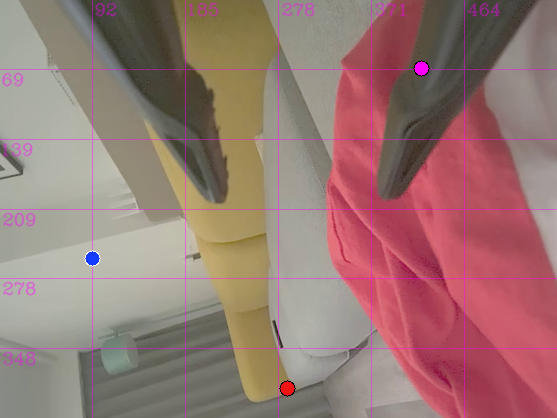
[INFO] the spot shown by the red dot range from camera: 9 feet.
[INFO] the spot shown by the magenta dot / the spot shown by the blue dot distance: 8 feet.
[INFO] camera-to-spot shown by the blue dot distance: 7 feet.
